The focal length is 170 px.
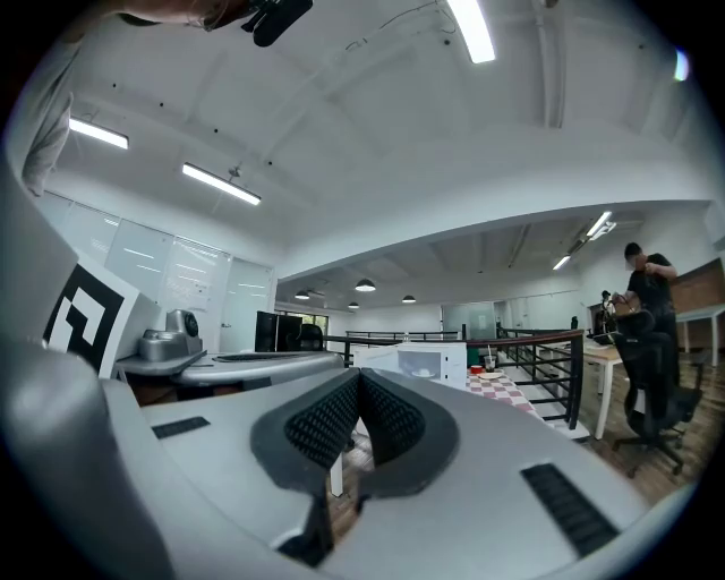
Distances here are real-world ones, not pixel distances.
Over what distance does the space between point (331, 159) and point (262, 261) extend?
2.423 meters

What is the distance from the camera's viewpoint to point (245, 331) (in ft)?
9.507

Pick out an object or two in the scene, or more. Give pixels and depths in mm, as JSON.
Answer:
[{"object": "microwave", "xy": [425, 365], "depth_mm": 974}]

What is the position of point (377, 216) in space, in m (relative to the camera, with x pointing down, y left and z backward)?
(-1.013, -0.175, -2.345)

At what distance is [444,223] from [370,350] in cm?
161.5

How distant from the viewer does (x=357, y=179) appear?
2.766 meters

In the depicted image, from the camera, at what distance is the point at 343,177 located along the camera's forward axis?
282.1cm

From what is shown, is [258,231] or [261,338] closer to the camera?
[261,338]

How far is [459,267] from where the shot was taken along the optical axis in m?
5.513

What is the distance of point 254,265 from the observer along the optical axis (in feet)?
10.457

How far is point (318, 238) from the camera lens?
3069 mm

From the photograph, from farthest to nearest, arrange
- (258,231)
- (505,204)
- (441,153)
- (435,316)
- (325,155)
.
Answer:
(435,316), (258,231), (325,155), (441,153), (505,204)

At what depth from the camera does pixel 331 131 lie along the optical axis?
1.961 metres

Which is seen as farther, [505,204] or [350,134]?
[350,134]

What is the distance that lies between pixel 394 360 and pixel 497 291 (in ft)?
18.227

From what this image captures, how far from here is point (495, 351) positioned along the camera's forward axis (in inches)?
200.71

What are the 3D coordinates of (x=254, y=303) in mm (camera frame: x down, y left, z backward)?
(321, 2272, -3120)

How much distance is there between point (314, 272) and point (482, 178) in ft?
9.669
